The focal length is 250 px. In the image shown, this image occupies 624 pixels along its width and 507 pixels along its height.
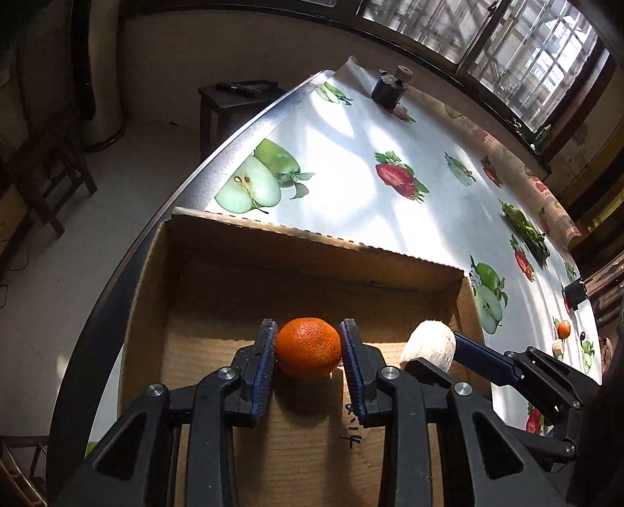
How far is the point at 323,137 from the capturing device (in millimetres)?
259

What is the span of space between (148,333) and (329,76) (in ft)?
1.582

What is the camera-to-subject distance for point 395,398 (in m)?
0.064

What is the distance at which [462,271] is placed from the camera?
0.156 metres

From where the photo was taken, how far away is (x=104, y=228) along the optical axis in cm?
82.9

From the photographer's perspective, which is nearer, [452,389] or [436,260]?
[452,389]

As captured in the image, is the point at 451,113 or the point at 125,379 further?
the point at 451,113

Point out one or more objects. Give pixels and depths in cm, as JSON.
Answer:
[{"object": "shallow brown cardboard box", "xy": [310, 240], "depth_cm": 12.2}, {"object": "round orange mandarin", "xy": [309, 347], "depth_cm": 10.0}]

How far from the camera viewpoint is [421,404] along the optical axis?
0.195 feet

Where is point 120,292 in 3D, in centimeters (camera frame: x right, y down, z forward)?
(-11.3, 2.2, 11.1)

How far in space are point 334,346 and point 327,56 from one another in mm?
1186

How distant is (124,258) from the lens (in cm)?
12.7

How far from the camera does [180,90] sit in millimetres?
1059

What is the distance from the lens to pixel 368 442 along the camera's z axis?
0.360 feet

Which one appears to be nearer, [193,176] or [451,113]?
[193,176]

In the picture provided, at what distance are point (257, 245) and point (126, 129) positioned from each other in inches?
72.50

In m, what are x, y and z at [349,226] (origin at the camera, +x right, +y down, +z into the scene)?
(0.031, -0.022, 0.201)

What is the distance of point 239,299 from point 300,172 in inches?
5.20
